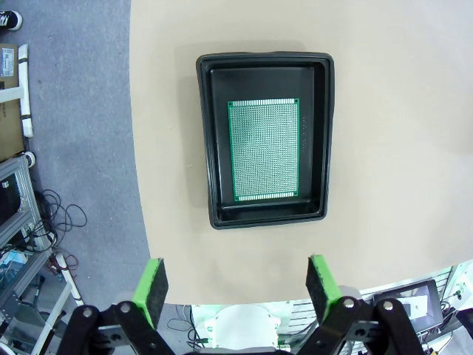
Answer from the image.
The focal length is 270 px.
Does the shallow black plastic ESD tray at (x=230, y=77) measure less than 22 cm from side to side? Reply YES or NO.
YES

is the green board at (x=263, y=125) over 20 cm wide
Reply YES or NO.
NO

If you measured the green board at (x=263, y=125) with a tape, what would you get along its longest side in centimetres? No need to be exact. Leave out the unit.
12

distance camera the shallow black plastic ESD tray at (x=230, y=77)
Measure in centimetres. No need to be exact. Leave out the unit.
27

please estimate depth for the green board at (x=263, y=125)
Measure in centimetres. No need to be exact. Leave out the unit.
29

